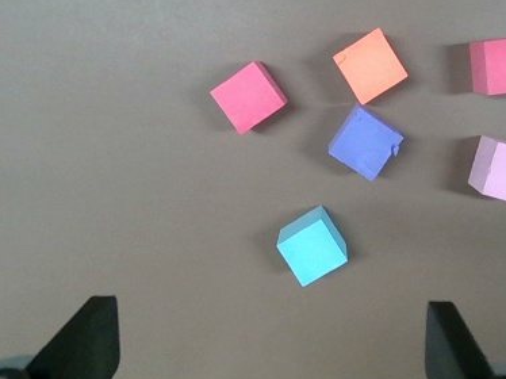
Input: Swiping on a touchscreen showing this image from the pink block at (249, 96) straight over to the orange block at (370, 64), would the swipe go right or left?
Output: right
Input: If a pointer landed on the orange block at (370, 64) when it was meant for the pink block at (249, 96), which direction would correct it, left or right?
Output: left
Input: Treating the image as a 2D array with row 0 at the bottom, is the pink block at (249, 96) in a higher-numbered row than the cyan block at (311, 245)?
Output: yes
